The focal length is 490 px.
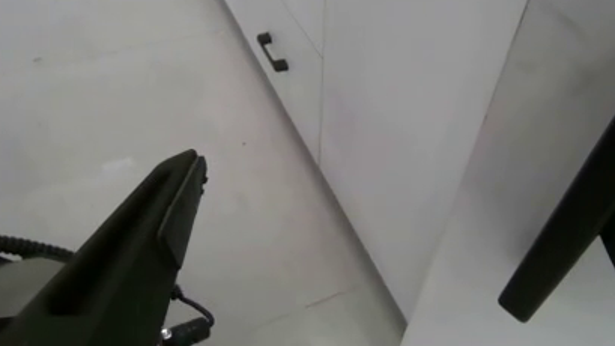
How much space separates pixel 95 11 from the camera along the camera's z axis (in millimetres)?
1183

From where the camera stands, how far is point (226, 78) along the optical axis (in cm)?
107.3

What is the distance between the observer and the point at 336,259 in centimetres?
81.1

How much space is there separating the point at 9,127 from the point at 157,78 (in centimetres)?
27.6

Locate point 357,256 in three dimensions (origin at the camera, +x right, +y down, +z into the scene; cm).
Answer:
(8.3, 13.9, 81.3)

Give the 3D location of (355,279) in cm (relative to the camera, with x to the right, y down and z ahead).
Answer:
(7.8, 17.1, 78.6)

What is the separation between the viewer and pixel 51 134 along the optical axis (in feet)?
3.15

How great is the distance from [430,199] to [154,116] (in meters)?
0.66

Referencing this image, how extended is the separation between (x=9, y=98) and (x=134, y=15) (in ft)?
1.07

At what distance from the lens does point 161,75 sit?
106.7 centimetres

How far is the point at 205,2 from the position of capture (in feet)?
4.04

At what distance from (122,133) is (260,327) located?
470 millimetres

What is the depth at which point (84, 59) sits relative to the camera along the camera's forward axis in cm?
108.5

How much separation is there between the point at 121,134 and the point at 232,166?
0.22 m

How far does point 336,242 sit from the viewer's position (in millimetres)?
829

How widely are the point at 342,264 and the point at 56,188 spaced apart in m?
0.50

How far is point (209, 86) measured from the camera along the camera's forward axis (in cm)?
105.8

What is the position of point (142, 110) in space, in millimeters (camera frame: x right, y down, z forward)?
(-321, -121, 1007)
